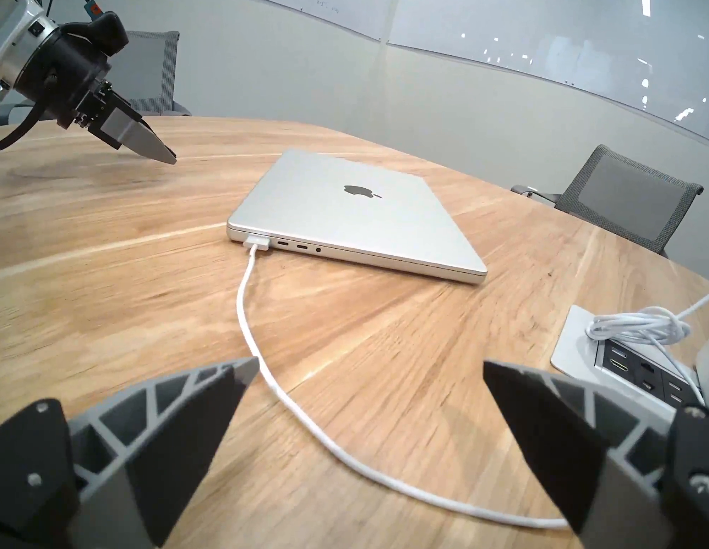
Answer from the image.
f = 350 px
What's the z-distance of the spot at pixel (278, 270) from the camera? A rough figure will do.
25 centimetres
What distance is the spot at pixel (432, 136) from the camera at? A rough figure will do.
271 centimetres
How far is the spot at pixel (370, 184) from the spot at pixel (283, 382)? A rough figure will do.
33 centimetres
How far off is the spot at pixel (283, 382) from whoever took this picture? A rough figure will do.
17 centimetres
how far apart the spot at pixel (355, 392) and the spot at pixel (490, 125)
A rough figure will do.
272 centimetres
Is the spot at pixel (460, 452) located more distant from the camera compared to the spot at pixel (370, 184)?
no
